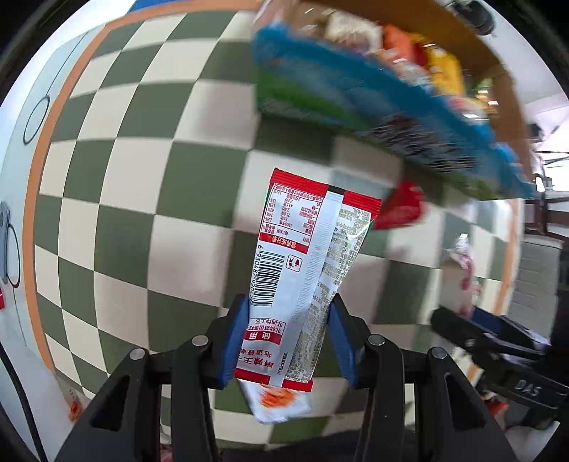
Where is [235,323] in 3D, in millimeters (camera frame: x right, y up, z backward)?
(-22, -36, -90)

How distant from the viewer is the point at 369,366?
6.3 cm

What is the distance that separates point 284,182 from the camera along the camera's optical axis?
105 mm

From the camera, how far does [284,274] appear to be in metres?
0.111

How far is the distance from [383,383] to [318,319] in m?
0.063

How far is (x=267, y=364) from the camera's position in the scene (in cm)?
11.2

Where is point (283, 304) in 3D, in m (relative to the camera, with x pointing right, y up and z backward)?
(0.000, -0.032, -0.110)

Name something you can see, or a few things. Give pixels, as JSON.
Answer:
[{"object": "checked bench", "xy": [117, 184]}, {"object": "box", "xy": [355, 96]}]

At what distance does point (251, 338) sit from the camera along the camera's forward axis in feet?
0.363

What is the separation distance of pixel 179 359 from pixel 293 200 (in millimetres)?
86

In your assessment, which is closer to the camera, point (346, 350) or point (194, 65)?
point (346, 350)

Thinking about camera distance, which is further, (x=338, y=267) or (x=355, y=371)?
(x=338, y=267)

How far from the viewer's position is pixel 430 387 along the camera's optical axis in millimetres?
47

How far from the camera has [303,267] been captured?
111 mm

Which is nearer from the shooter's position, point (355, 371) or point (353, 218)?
point (355, 371)

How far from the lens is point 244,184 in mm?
174

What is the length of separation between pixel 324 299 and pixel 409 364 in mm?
57

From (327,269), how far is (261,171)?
0.106 meters
